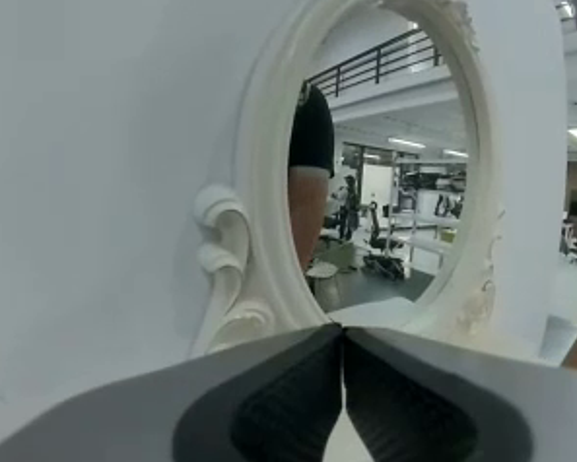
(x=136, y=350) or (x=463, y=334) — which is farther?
(x=463, y=334)

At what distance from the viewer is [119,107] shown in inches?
11.00

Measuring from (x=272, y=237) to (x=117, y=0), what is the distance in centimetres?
32.1

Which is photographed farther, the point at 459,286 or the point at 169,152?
the point at 459,286

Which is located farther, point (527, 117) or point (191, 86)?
point (527, 117)

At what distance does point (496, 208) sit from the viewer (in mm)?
533

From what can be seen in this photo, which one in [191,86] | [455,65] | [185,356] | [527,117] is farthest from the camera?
[527,117]

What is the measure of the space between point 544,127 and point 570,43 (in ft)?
7.415

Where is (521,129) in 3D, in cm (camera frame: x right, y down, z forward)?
(57.7, -24.1, 56.3)

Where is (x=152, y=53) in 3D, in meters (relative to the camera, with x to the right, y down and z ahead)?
(-0.155, -0.188, 0.276)

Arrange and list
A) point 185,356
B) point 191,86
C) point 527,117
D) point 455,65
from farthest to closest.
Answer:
point 527,117
point 455,65
point 185,356
point 191,86

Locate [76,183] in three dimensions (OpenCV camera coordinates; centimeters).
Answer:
(-22.6, -4.3, 28.2)

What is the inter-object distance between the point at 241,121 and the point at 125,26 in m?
0.171

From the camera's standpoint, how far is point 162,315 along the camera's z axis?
34.5 cm

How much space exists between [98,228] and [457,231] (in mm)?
626

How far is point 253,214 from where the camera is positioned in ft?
1.060

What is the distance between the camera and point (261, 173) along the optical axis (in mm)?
317

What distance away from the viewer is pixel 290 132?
32.4cm

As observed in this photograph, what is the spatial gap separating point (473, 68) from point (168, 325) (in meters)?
0.659

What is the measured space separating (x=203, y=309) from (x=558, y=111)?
116.1cm

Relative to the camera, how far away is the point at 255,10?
0.298 meters

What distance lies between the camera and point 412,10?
37.2 cm

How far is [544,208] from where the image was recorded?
0.698 metres
